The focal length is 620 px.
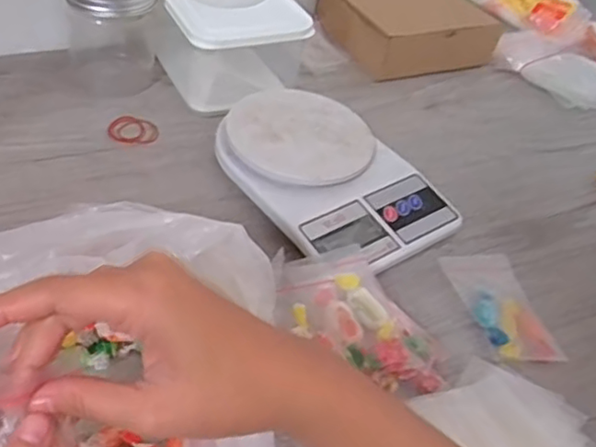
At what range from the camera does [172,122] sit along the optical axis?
603 millimetres

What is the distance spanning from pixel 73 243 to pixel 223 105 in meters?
0.331

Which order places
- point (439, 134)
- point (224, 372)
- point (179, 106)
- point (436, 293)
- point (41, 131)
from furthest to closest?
point (439, 134) → point (179, 106) → point (41, 131) → point (436, 293) → point (224, 372)

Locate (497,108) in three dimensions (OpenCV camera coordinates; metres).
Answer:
(0.213, -0.127, 0.718)

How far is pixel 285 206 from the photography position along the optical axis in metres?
0.509

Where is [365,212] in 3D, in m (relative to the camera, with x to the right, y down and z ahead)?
(0.054, -0.009, 0.529)

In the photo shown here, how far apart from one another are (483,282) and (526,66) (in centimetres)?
37.0

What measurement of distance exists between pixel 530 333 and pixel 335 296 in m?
0.155

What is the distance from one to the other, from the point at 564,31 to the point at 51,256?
30.42 inches

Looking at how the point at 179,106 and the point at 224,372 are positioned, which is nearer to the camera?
the point at 224,372

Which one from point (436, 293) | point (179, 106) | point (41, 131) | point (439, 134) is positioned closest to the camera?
point (436, 293)

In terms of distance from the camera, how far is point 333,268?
1.474 feet

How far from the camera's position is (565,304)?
521 millimetres

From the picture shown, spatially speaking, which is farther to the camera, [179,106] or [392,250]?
[179,106]

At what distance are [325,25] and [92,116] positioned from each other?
0.331m

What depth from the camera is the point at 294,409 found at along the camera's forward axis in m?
0.242

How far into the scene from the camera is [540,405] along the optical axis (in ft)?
1.413

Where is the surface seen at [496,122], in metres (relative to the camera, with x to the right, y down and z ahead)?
(0.208, -0.109, 0.705)

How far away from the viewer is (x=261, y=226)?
20.35 inches

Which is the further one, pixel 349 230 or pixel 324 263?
pixel 349 230

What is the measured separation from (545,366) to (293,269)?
0.186 meters

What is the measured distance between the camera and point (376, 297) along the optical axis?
0.450m

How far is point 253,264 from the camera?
0.339 m
